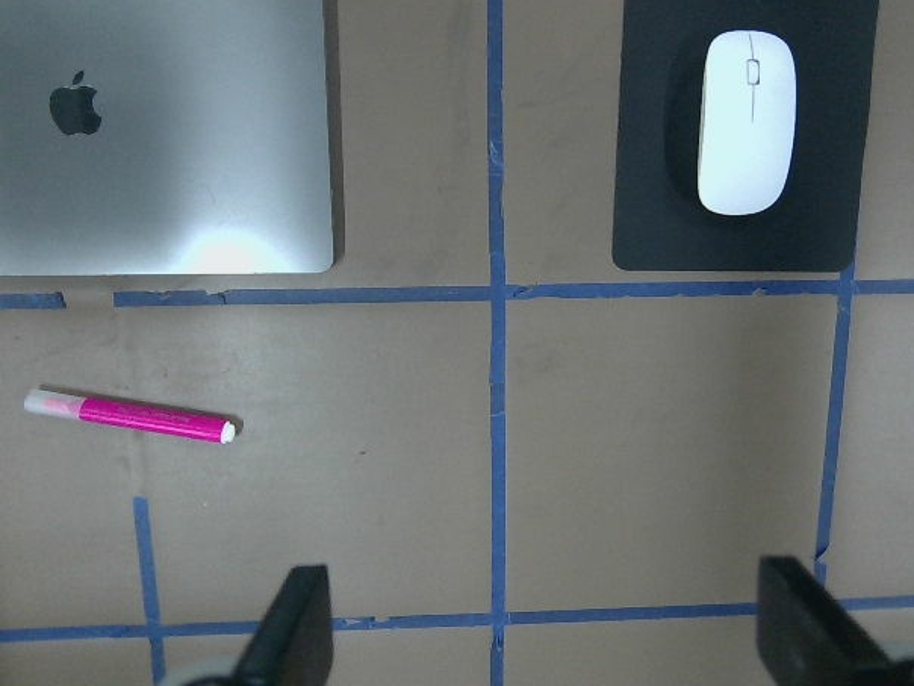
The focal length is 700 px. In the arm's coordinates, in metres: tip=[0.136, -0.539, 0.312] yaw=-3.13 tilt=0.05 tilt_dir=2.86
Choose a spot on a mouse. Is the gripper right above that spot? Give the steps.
Mouse: pixel (748, 109)
Going straight down, the gripper lands at: (485, 356)
Error right in the picture ≈ 0.162 m
Error up in the picture ≈ 0.151 m
Picture right, in the arm's axes = (cos(yaw), sin(yaw)) = (cos(-3.13), sin(-3.13)) = (-1.000, -0.012)
Picture up, in the arm's axes = (-sin(yaw), cos(yaw)) = (0.012, -1.000)
Move = error right × picture right + error up × picture up = 0.162 × (-1.000, -0.012) + 0.151 × (0.012, -1.000) = (-0.160, -0.153) m
Goal = tip + move = (0.136, -0.539) + (-0.160, -0.153) = (-0.024, -0.692) m
Length of the move = √((-0.160)² + (-0.153)²) = 0.221 m
Lined up (within 0.02 m)? 0.221 ≥ 0.02, so no
